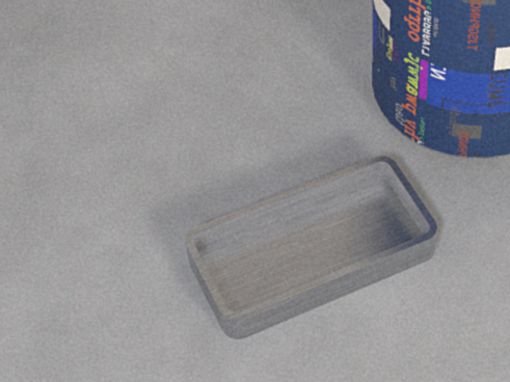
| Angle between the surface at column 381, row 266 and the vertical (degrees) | 0 |
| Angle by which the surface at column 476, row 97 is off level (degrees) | 90 |
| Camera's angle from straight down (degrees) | 38 |
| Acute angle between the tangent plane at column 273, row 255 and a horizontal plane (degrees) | 0 |
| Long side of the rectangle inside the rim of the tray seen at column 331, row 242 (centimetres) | 7 |
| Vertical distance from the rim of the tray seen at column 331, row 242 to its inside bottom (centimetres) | 1 |
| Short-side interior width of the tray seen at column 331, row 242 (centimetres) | 3 |
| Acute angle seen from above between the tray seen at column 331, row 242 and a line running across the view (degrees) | 24 |
